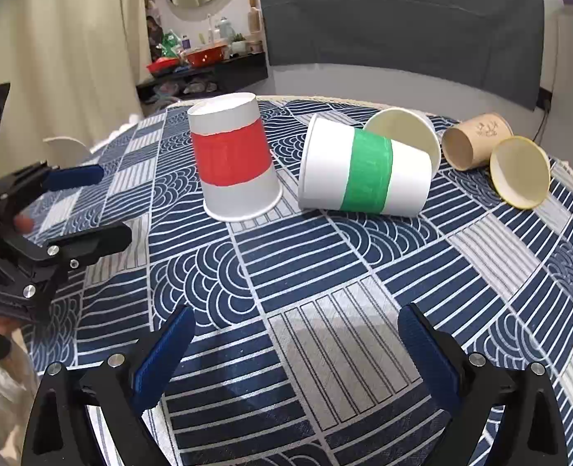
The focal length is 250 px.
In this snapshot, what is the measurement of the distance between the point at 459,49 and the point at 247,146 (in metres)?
0.958

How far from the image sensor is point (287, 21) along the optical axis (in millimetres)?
793

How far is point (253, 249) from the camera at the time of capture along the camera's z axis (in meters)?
0.182

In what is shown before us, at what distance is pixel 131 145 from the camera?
1.310ft

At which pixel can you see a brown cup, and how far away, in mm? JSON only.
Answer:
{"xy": [477, 144], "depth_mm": 199}

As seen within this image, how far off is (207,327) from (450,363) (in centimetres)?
12.9

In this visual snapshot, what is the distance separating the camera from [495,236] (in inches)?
6.42

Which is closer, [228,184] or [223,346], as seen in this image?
[223,346]

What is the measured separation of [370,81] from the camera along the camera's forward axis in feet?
2.746

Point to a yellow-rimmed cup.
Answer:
(520, 172)

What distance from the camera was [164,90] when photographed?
100.8 cm

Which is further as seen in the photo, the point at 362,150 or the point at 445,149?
the point at 445,149

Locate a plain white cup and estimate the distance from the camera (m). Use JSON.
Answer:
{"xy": [403, 128], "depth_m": 0.181}

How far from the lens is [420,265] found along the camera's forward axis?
155 mm

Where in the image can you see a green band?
(366, 173)

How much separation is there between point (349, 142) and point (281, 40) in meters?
1.058

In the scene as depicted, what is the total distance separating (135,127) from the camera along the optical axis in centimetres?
49.8

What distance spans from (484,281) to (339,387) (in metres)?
0.125

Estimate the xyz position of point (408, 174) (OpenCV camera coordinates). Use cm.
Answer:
(8.2, -3.9, 15.3)

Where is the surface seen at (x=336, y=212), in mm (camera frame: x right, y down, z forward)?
(40, -16, 202)

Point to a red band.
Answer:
(234, 163)
